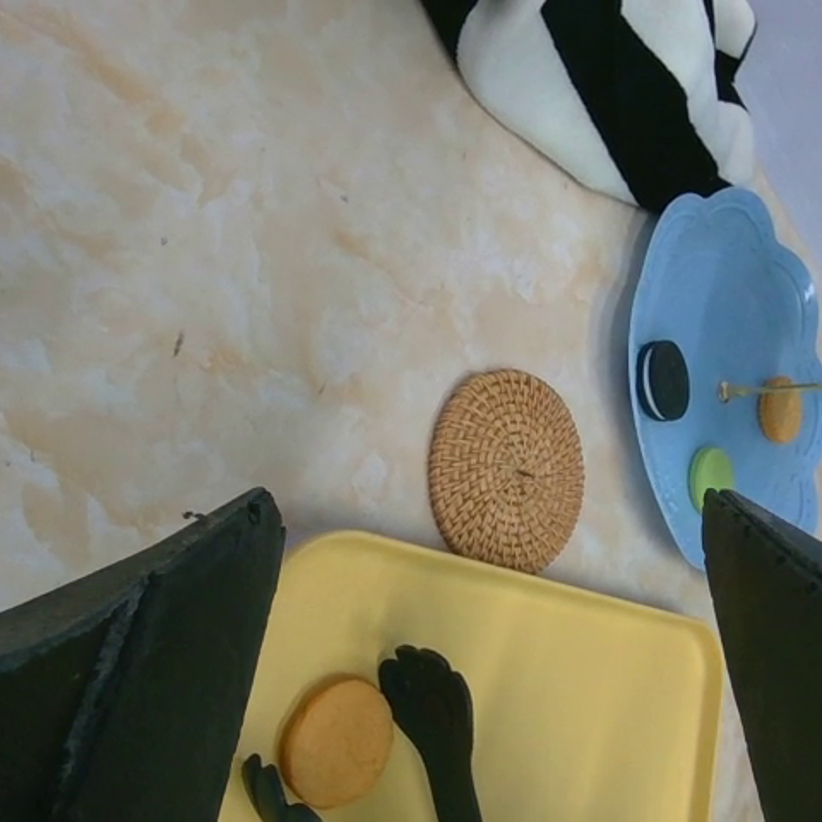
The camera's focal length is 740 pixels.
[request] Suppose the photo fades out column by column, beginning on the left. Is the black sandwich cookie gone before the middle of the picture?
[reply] no
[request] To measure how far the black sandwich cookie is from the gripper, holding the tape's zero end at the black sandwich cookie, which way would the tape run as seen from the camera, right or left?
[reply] left
